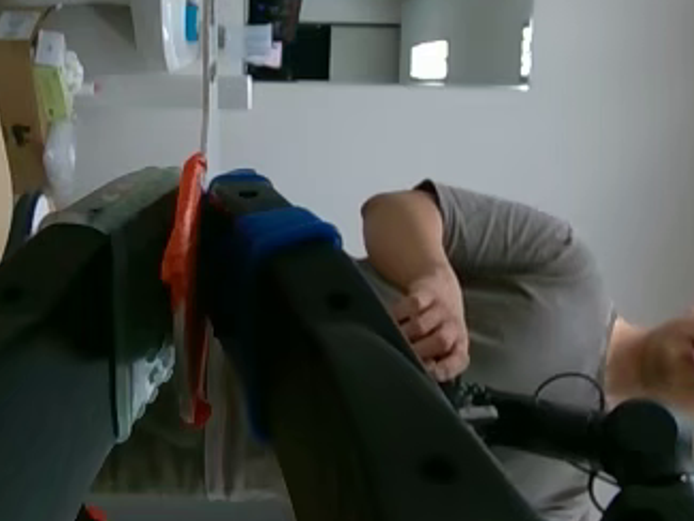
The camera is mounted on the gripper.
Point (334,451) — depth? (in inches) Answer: Depth: 3.1in.
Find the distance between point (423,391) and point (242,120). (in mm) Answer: Around 2383mm.
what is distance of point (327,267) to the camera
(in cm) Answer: 9.8cm.
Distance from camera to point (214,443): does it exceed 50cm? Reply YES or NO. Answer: YES.
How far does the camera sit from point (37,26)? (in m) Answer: Close to 2.019m.
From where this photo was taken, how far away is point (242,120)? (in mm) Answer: About 2402mm.
